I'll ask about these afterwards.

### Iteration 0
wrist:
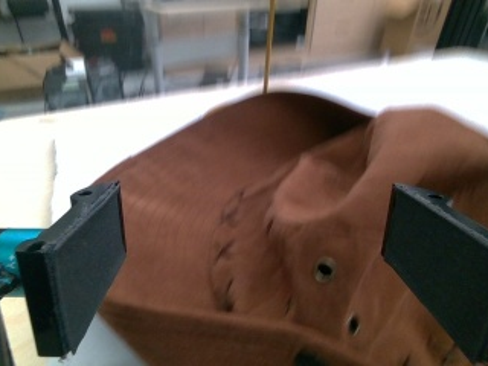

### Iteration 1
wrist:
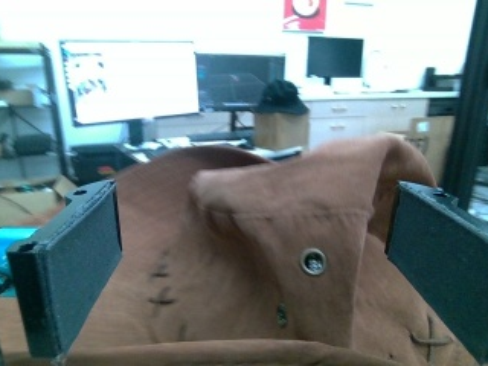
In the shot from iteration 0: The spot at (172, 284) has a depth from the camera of 8 inches.
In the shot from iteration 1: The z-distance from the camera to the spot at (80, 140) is 112 inches.
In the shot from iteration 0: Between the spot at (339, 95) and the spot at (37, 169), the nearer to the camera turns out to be the spot at (37, 169).
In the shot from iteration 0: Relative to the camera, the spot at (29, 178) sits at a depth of 13 inches.
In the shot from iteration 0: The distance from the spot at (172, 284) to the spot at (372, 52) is 141 inches.
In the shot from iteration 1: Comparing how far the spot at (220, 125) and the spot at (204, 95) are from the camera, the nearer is the spot at (204, 95).
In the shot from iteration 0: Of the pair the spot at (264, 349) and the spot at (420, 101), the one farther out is the spot at (420, 101).
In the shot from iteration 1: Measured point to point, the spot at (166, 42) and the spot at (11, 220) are 60 inches apart.
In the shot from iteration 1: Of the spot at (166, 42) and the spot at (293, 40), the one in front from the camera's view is the spot at (166, 42).
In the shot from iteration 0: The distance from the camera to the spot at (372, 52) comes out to 129 inches.
